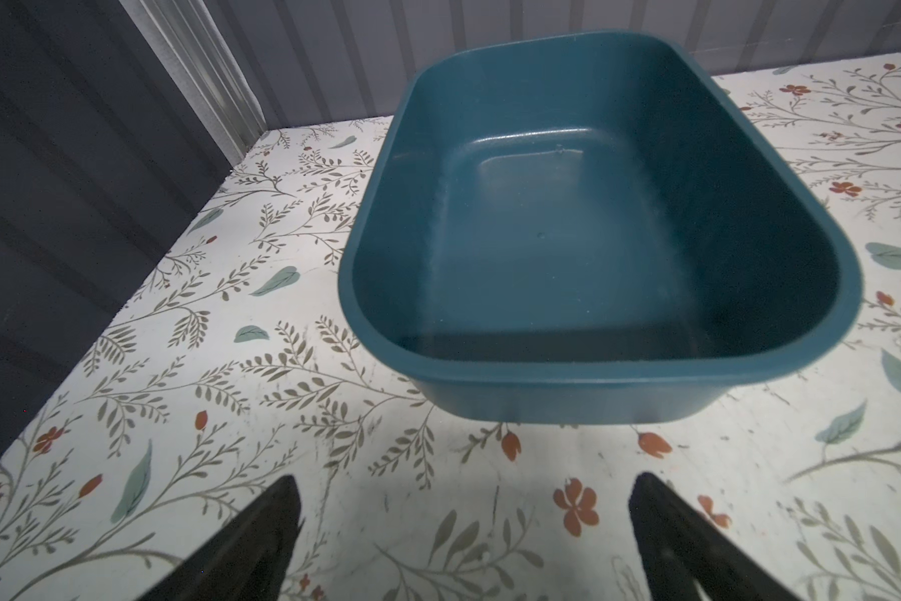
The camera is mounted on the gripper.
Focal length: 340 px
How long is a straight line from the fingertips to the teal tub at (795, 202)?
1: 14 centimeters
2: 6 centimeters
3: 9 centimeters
1: 14 centimeters
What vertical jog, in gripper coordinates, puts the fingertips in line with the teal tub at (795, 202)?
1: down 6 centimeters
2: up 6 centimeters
2: up 6 centimeters
